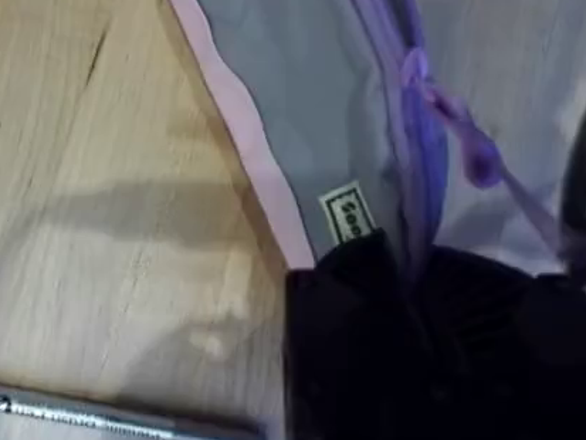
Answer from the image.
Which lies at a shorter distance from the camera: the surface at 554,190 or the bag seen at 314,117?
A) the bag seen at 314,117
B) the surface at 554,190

A

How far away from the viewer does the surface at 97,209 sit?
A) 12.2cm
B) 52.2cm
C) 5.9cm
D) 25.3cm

D

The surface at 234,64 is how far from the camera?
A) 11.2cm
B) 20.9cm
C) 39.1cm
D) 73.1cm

B

